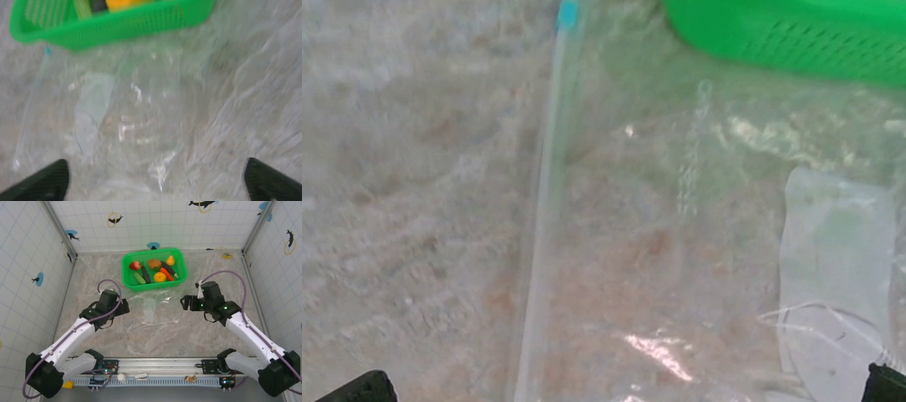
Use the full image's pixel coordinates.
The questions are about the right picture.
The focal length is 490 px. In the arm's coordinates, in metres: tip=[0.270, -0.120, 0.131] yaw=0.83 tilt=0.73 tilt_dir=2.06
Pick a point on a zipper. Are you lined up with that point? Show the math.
Zipper: at (542, 212)
Where the gripper would land if lowered straight down: (544, 357)
Offset right in the image ≈ -0.003 m
Offset up in the image ≈ 0.065 m
Image right, in the arm's axes = (cos(yaw), sin(yaw)) = (cos(0.83), sin(0.83)) = (0.675, 0.738)
Image up, in the arm's axes = (-sin(yaw), cos(yaw)) = (-0.738, 0.675)
Move = offset right · image right + offset up · image up = -0.003 · (0.675, 0.738) + 0.065 · (-0.738, 0.675) = (-0.050, 0.042) m
New position = tip + move = (0.270, -0.120) + (-0.050, 0.042) = (0.220, -0.078) m
Distance to move = √((-0.050)² + 0.042²) = 0.065 m
Lined up (within 0.02 m)? 0.065 ≥ 0.02, so no
